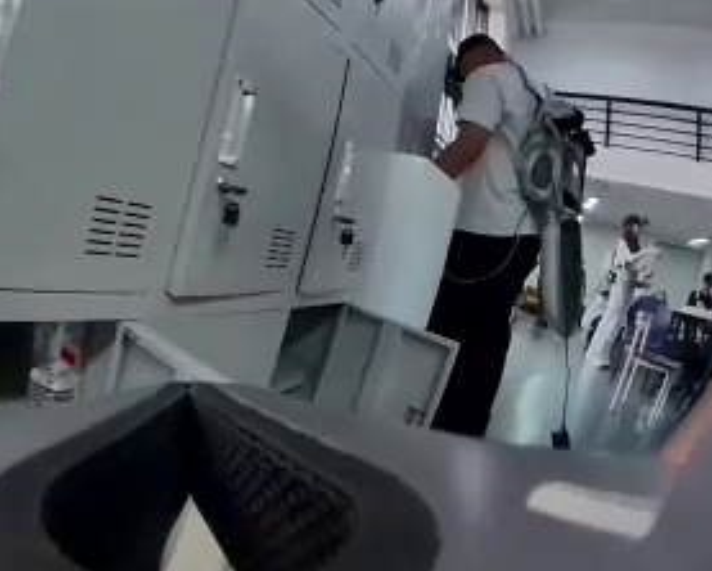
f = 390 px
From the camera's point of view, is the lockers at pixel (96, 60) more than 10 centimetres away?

yes

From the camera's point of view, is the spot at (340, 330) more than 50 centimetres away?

yes

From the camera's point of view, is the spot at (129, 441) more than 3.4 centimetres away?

yes

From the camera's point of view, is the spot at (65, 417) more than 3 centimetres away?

yes

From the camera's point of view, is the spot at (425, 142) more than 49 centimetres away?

yes

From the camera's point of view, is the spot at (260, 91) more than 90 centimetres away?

no

